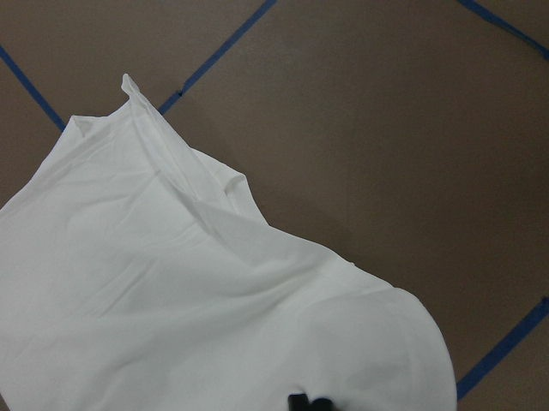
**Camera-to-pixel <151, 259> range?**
39.4 cm.

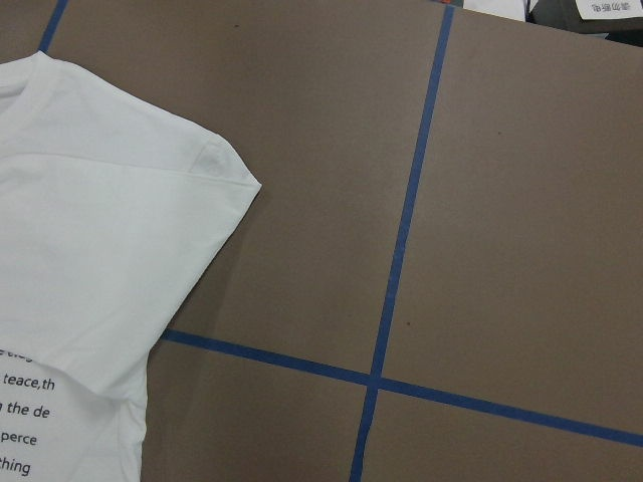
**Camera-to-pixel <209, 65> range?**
47.7 cm.

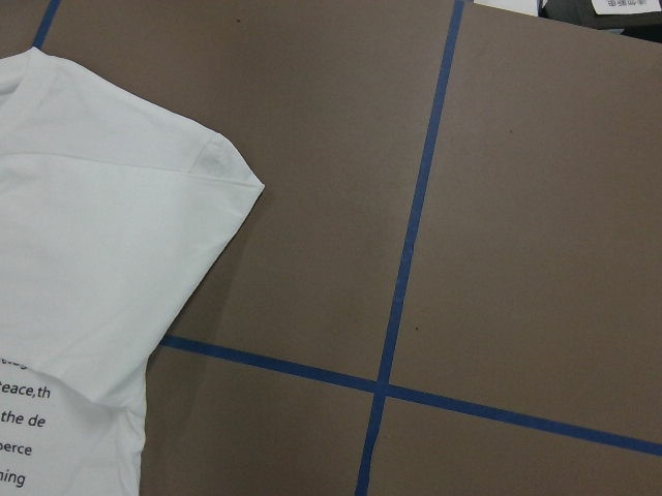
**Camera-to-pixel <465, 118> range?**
47.0 cm.

